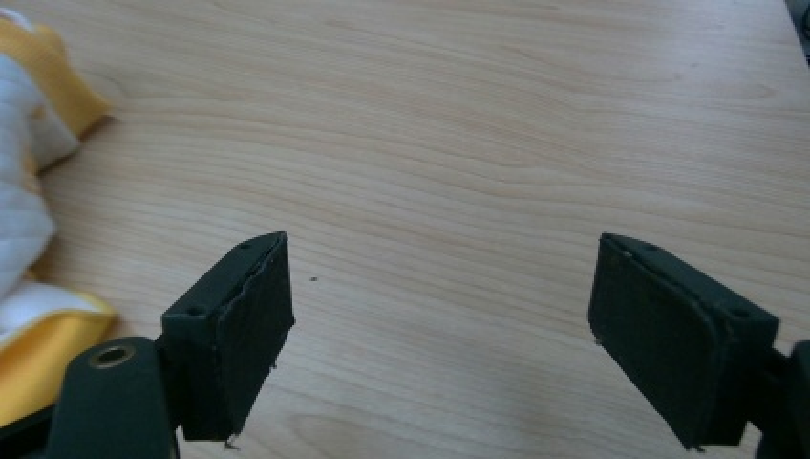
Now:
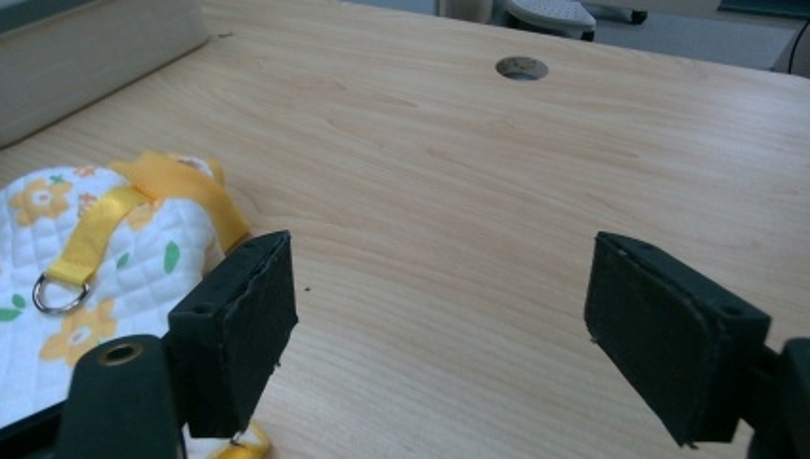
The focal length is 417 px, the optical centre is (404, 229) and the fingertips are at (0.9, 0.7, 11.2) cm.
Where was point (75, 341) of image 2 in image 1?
out of view
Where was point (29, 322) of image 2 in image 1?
out of view
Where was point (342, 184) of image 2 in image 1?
[226, 61]
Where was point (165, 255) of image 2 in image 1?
out of view
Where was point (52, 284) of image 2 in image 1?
out of view
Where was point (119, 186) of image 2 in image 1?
out of view
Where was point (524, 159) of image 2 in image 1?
[434, 21]
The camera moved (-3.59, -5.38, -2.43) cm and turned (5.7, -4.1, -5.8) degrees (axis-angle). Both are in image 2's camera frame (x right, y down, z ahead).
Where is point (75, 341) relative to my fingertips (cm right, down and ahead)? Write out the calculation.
Same point in image 1: out of view, so can't triangulate
Depth by eye ≈ 16.9 cm
Right of the camera ≈ -13.5 cm
Down from the camera ≈ 4.6 cm
From the fingertips = (right, down, depth) − fingertips = (-13.5, 4.6, 16.9) − (0.9, 0.7, 11.2) = (-14.4, 3.9, 5.7) cm
If I closed now, would that point be between the fingertips? no
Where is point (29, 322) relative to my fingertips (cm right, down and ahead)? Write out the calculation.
Same point in image 1: out of view, so can't triangulate
Depth by eye ≈ 17.6 cm
Right of the camera ≈ -16.0 cm
Down from the camera ≈ 4.0 cm
From the fingertips = (right, down, depth) − fingertips = (-16.0, 4.0, 17.6) − (0.9, 0.7, 11.2) = (-16.9, 3.3, 6.4) cm
If I closed now, would that point be between the fingertips? no
